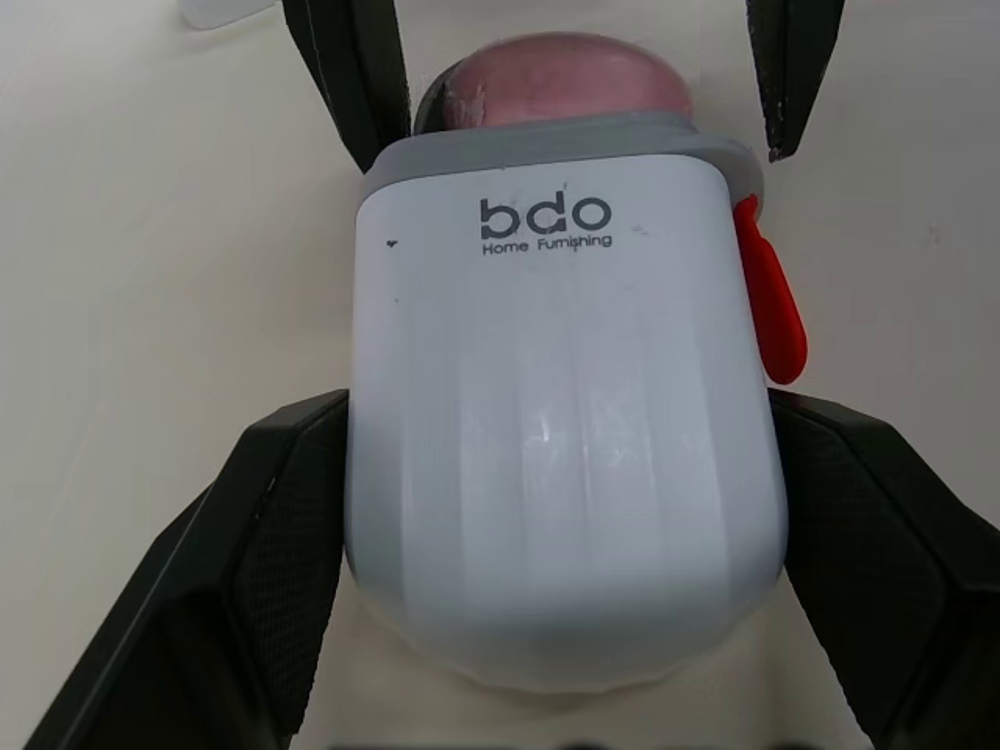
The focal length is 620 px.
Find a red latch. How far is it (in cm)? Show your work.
Position in the image: (767, 297)
Endpoints: (747, 198), (793, 382)
Apparent size = √((793 - 747)² + (382 - 198)²) = 190 px
True size ≈ 3.4 cm
Depth = focal length · true size / apparent size = 620 · 3.4 / 190 = 11.1 cm
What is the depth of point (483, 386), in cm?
8.0
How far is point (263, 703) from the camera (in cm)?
6.6
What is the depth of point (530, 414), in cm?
7.8
